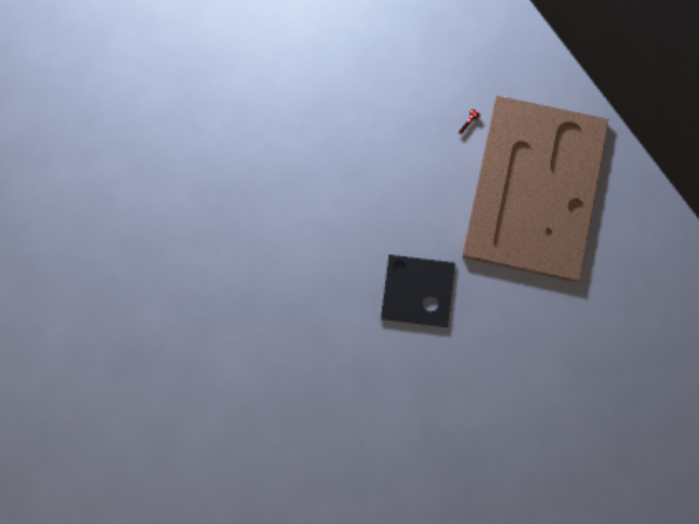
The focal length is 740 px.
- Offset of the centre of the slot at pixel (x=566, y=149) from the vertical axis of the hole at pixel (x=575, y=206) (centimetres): 7.2
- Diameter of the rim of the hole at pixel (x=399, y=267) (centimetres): 1.7
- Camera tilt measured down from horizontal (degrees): 80
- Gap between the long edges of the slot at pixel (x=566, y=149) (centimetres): 3.3
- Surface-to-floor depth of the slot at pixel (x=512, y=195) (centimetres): 0.7
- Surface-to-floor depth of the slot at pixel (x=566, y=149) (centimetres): 0.8
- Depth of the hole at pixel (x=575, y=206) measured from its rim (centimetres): 0.8
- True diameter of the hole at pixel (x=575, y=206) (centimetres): 2.0
